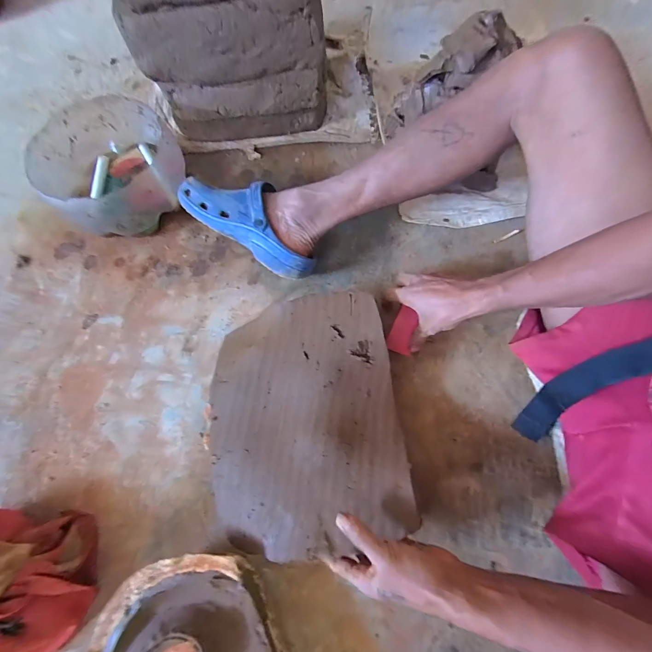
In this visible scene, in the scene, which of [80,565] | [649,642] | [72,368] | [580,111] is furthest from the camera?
[72,368]

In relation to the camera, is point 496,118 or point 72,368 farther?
point 72,368

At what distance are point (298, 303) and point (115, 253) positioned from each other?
15.41 inches

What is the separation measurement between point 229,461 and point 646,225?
0.526m

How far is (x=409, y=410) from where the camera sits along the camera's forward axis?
48.8cm

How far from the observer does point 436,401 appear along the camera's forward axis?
1.618ft

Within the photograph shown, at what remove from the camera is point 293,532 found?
1.259 feet

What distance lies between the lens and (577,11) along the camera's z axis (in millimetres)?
787

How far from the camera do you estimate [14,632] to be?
362 mm

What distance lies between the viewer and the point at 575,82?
373 mm

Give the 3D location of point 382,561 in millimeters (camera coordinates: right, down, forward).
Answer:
(56, 234, 321)

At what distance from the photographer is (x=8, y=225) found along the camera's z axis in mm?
632

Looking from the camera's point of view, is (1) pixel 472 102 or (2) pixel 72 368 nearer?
(1) pixel 472 102

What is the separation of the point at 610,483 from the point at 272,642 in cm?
41.6

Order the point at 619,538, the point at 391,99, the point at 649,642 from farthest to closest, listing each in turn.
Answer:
the point at 391,99 → the point at 619,538 → the point at 649,642

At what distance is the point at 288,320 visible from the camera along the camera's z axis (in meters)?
0.480

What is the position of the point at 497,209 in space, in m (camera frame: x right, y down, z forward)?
(0.317, -0.215, 0.596)

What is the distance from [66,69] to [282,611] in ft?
4.099

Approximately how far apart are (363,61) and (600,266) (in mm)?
695

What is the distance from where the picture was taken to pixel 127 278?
0.592 m

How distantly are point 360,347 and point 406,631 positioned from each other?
35.7cm

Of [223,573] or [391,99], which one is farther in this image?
[391,99]

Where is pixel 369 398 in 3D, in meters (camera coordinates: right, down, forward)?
(0.060, 0.101, 0.449)
